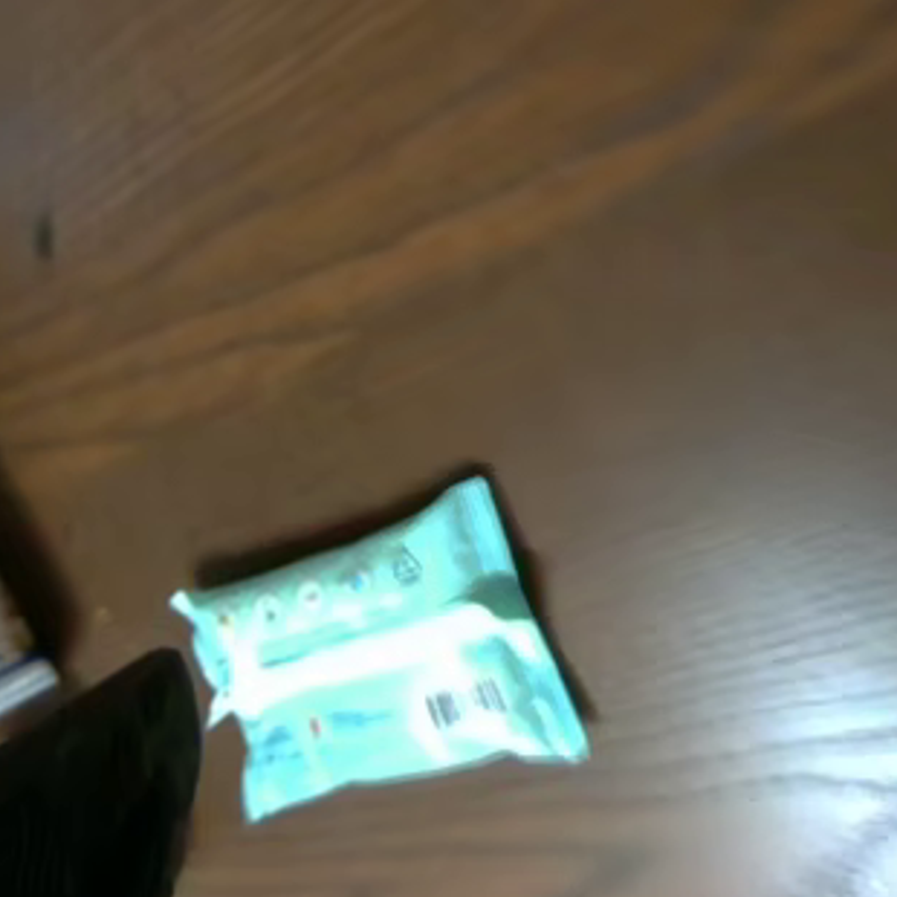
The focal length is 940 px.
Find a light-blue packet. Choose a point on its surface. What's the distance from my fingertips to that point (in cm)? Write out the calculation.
Where the fingertips would meet: pixel (553, 736), depth ≈ 9.5 cm
Light-blue packet: pixel (374, 658), depth ≈ 28.8 cm
Forward = object depth − fingertip depth = 28.8 − 9.5 = 19.3 cm
Right of the fingertips ≈ -5.5 cm
Down from the fingertips ≈ 4.7 cm
Straight-line distance = √(forward² + right² + down²) = √(19.3² + (-5.5)² + 4.7²) = 20.6 cm
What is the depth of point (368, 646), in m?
0.288
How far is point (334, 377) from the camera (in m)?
0.300
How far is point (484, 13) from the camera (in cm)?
26.0
